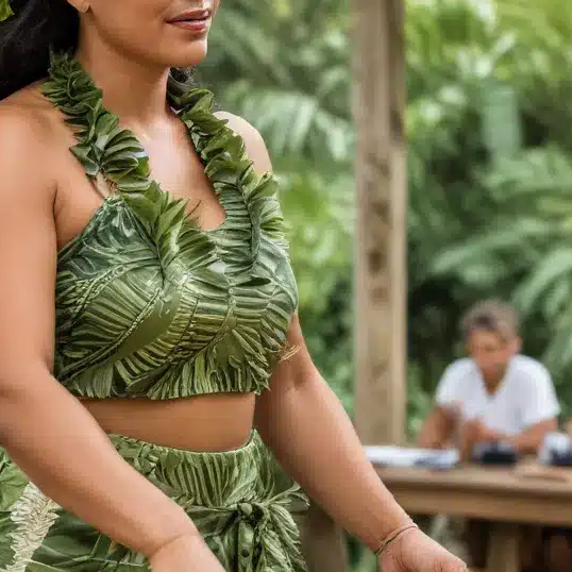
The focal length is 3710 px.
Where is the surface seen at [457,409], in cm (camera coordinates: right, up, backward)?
(57, -41, -1224)

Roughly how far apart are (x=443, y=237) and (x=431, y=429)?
30.7 feet

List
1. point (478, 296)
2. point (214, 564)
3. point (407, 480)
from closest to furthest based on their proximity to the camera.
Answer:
point (214, 564), point (407, 480), point (478, 296)

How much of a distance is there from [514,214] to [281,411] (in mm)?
17379

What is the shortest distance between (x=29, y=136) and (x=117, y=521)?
45cm

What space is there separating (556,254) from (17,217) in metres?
16.5

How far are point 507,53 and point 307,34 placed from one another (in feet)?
6.14

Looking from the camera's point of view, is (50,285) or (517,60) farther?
(517,60)

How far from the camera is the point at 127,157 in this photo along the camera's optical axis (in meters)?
3.74

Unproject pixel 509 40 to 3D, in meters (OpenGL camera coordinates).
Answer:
(1.38, 1.51, -22.91)

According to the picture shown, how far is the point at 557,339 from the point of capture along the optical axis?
20.0 metres

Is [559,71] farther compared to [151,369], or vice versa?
[559,71]

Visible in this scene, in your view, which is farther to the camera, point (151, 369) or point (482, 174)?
point (482, 174)

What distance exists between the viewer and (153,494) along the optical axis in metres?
3.43

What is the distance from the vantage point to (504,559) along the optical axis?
35.1ft

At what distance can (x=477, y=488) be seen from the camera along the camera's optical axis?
1047 cm

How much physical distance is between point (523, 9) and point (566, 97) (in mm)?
1550

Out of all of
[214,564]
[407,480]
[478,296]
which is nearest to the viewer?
[214,564]

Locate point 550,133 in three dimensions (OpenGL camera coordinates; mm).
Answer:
(1580, 912, -22177)

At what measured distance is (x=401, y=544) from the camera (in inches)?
160

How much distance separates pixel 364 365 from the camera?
41.2 feet

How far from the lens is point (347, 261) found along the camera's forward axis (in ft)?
69.2

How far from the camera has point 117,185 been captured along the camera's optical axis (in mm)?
3725
